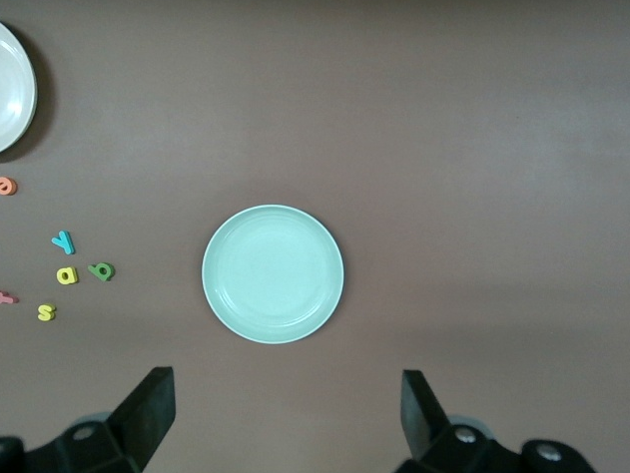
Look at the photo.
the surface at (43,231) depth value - 571 mm
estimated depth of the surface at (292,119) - 541 mm
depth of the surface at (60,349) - 590 mm
